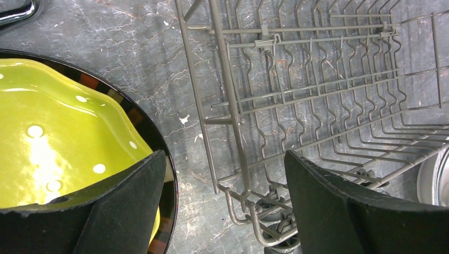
Right or left: which way to slide the gripper toward the dish rack at pixel (326, 71)?
right

How far away does the lime-green plate at pixel (72, 141) sit from the point where this was shot, in millimeters? A rough figure will do. Number only.
161

Looking down from my wrist, is the lime-green plate at pixel (72, 141) off to my left?
Yes.

At what distance from the camera does the dish rack at pixel (326, 71) appear, in millimeters? A rough figure will do. Number only.
308

